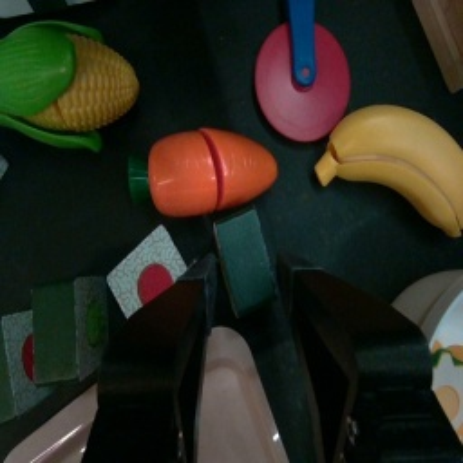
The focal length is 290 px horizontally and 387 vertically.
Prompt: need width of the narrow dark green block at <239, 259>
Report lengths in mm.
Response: 21 millimetres

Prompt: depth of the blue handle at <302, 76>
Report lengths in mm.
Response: 155 millimetres

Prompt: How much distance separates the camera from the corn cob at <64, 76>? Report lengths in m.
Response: 0.133 metres

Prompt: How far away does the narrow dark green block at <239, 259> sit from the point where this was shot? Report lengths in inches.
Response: 5.1 inches

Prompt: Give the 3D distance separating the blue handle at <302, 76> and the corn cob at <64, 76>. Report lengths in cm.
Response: 12.1 centimetres

